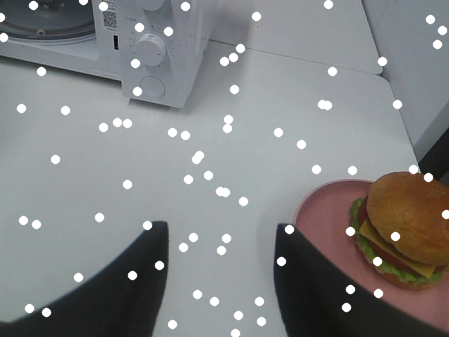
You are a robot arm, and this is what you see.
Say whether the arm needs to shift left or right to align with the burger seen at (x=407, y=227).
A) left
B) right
B)
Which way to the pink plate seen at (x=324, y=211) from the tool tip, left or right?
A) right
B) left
A)
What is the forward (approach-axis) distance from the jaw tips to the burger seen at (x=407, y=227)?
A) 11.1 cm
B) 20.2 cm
B)
